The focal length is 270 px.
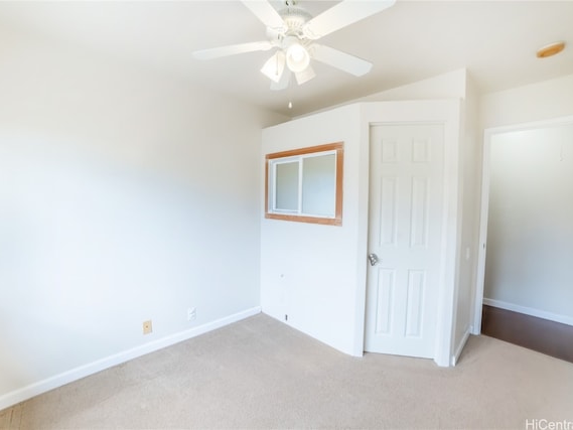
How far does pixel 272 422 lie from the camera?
1781 millimetres

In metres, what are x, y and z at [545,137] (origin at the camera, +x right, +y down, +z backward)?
(3.16, -0.95, -3.33)

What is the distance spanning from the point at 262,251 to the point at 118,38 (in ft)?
8.06

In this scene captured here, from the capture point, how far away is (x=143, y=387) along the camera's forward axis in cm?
211

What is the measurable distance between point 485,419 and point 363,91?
2875 mm

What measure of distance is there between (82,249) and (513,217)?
487 cm

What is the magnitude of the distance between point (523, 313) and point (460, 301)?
5.67 feet

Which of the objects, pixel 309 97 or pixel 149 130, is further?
pixel 309 97

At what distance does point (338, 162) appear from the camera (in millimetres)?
2565

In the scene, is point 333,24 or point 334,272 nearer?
point 333,24

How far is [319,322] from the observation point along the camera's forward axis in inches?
111

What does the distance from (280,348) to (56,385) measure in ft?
5.89

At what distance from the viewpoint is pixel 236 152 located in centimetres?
314

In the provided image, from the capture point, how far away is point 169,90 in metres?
2.58

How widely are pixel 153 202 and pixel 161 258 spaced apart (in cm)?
54

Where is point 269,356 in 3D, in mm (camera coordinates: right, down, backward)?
(-160, 1316, -2521)

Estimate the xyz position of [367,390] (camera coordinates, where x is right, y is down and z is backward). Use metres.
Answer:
(0.61, 1.34, -2.08)

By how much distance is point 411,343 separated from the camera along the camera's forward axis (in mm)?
2515

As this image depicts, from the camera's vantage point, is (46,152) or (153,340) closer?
(46,152)

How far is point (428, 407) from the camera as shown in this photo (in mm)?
1904

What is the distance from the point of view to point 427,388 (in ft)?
6.87

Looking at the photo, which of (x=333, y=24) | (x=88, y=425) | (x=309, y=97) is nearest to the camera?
(x=333, y=24)

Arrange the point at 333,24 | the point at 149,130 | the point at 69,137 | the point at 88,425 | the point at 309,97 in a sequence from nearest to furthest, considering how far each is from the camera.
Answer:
the point at 333,24
the point at 88,425
the point at 69,137
the point at 149,130
the point at 309,97
